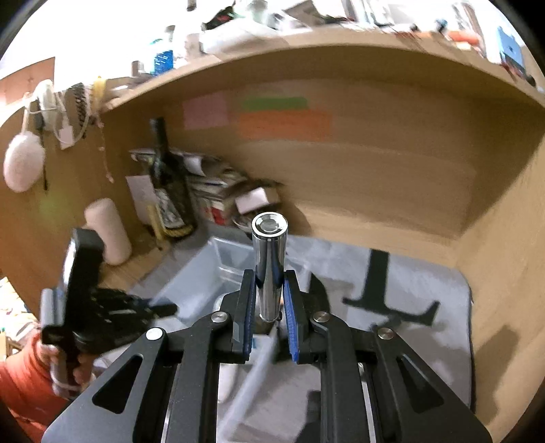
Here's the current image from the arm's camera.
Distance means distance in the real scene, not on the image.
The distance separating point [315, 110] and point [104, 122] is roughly 0.48 m.
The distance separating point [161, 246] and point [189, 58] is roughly 0.42 m.
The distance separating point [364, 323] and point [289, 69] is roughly 0.39 m.
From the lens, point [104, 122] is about 0.34 m away.
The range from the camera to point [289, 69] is 0.24 m.
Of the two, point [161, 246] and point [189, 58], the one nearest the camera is point [189, 58].
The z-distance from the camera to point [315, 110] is 0.36 m.
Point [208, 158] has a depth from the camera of 0.45 m.
